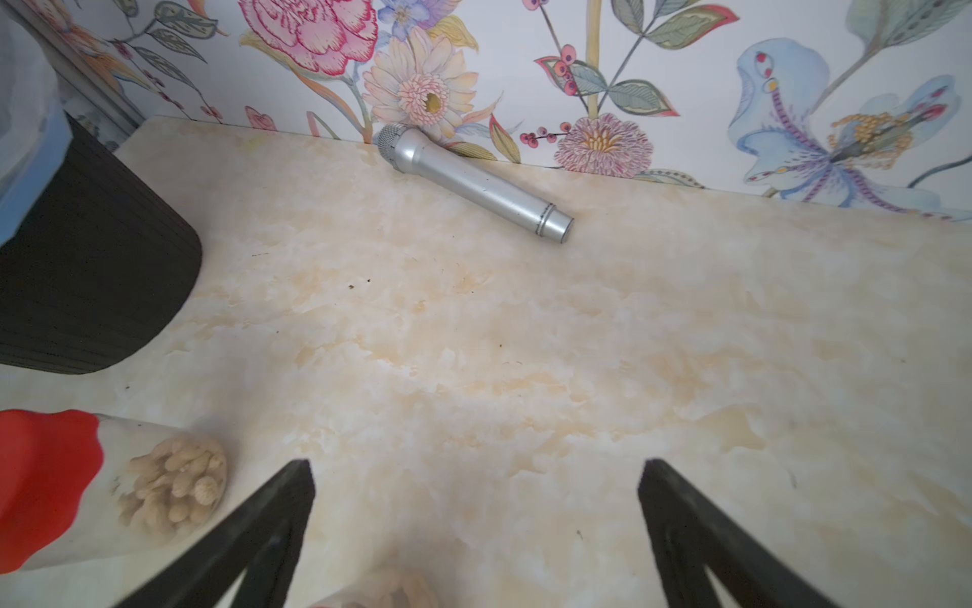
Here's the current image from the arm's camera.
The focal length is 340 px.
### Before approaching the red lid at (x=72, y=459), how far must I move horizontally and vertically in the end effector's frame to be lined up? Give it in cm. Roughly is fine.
left 21 cm and down 6 cm

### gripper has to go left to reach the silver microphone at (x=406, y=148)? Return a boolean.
true

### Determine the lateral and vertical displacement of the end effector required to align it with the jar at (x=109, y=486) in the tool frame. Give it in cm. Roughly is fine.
left 21 cm and down 9 cm

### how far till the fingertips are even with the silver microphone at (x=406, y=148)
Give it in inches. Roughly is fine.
approximately 13 in

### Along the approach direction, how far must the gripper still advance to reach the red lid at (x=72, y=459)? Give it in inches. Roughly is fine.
approximately 2 in

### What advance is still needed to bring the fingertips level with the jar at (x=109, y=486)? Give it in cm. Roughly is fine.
approximately 6 cm

